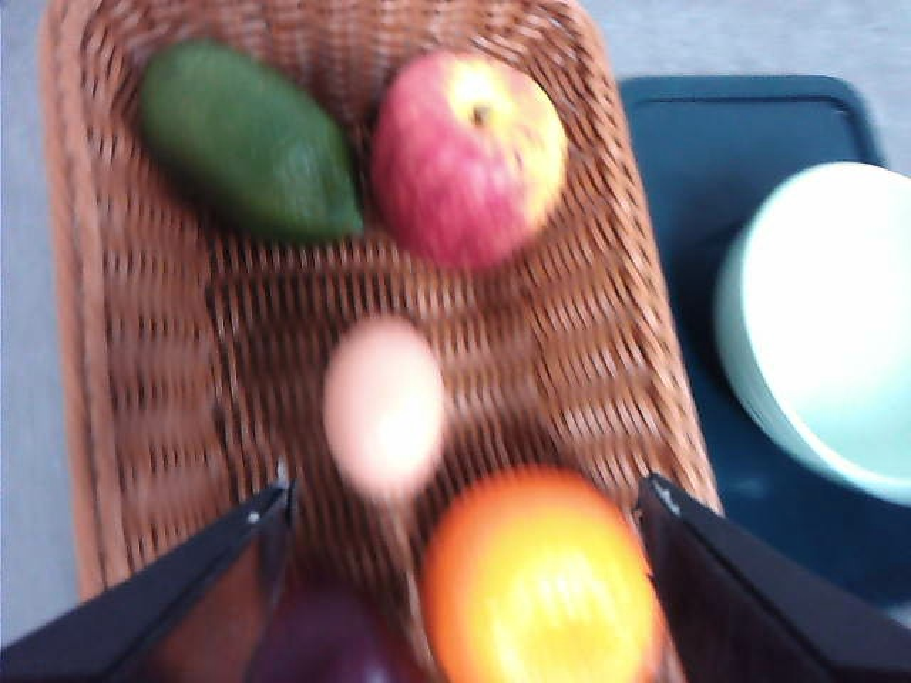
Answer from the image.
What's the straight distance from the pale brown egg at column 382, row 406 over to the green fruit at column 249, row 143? About 97 millimetres
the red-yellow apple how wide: About 70 millimetres
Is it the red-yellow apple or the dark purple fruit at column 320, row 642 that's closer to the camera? The dark purple fruit
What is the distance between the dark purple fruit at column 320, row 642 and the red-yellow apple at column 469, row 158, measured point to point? About 152 millimetres
